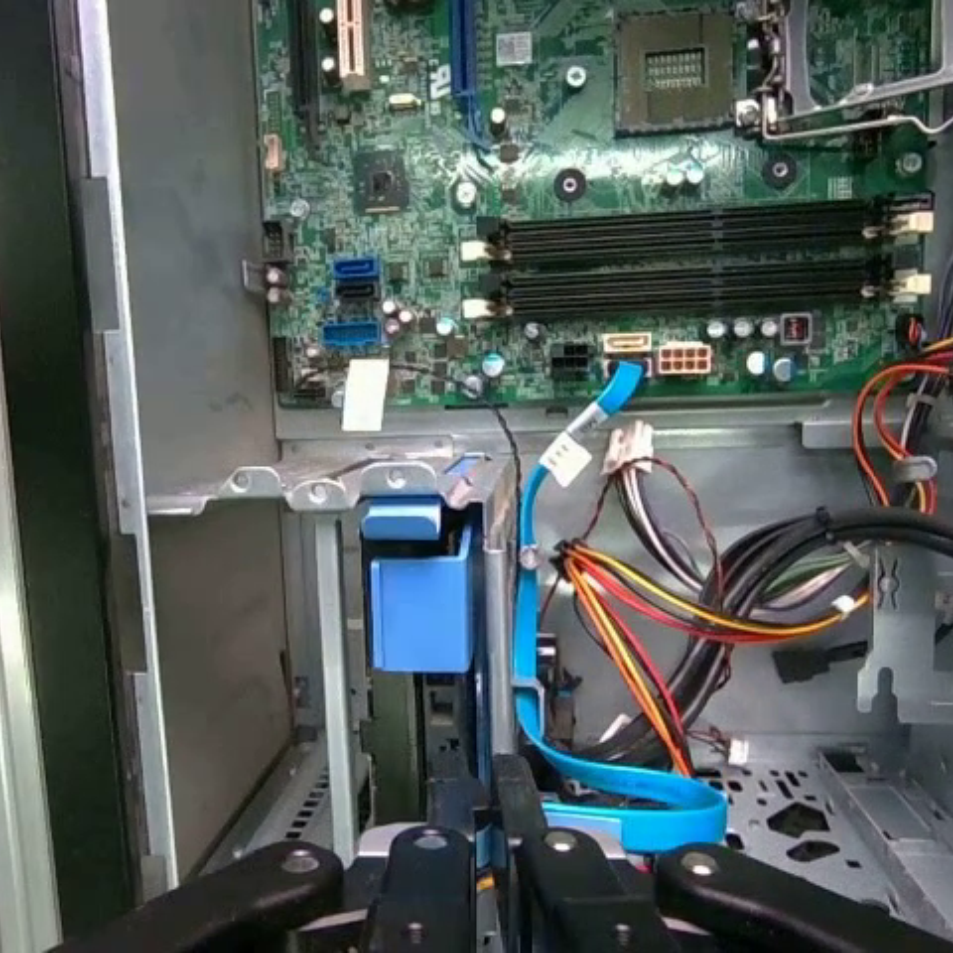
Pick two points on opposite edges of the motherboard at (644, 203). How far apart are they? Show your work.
Real size ≈ 24.7 cm
Edge pixels: (265, 203), (928, 203)
Size in pixels = 928 - 265 = 663 px
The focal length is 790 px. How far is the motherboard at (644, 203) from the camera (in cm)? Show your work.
Distance from the camera = focal length × real size / size in pixels = 790 × 24.7 / 663 = 29.4 cm
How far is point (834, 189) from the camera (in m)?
0.288
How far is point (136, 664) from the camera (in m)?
0.182
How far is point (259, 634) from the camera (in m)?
0.313
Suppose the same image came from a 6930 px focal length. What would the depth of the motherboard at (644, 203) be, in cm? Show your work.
Distance from the camera = focal length × real size / size in pixels = 6930 × 24.7 / 663 = 258.2 cm
